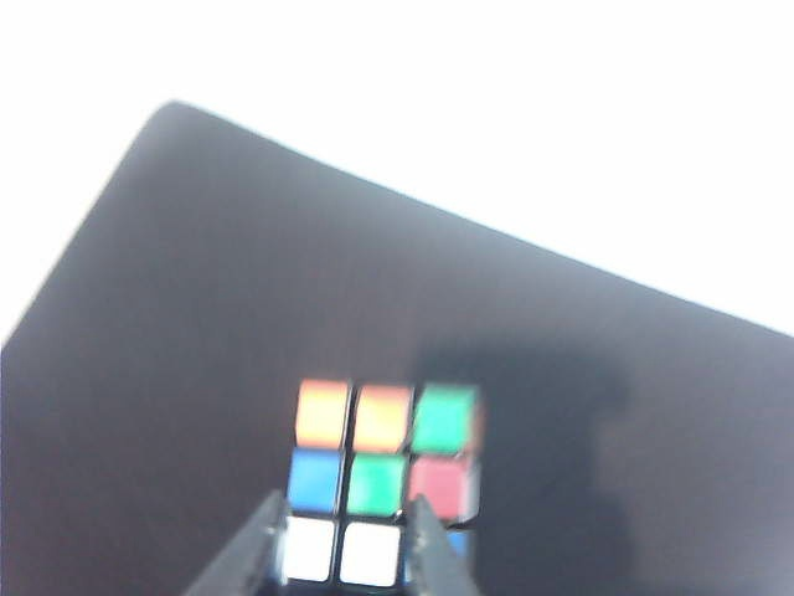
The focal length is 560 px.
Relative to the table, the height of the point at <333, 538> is 6 cm.
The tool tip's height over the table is 14 cm.
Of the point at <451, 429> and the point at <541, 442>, the point at <451, 429> is higher.
